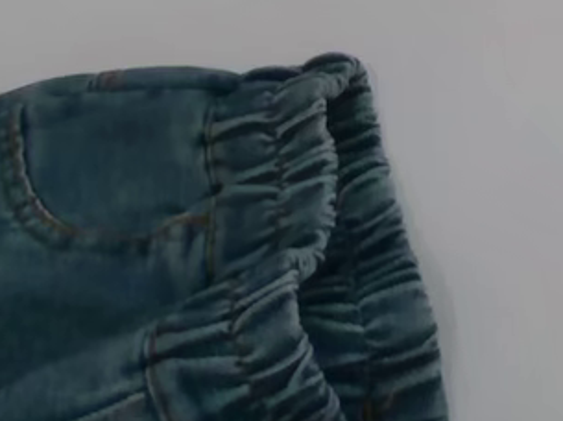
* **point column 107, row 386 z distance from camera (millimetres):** 301
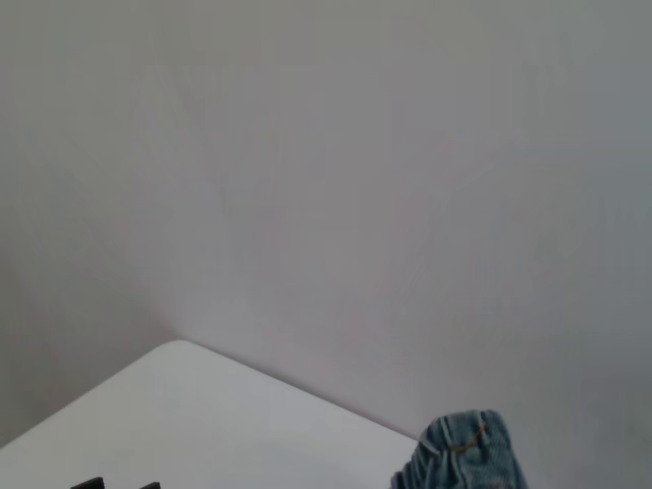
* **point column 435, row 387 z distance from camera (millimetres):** 440
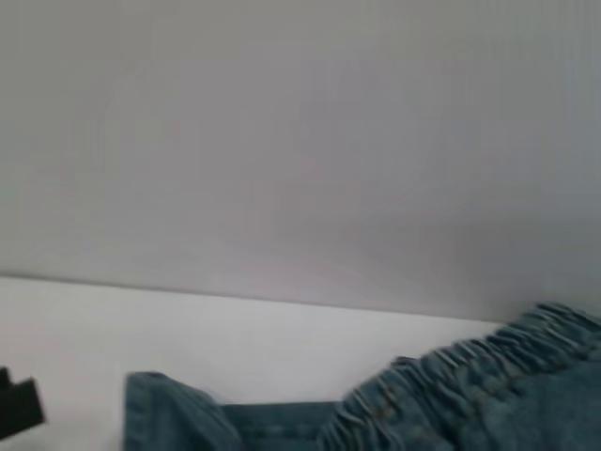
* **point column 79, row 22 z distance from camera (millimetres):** 310
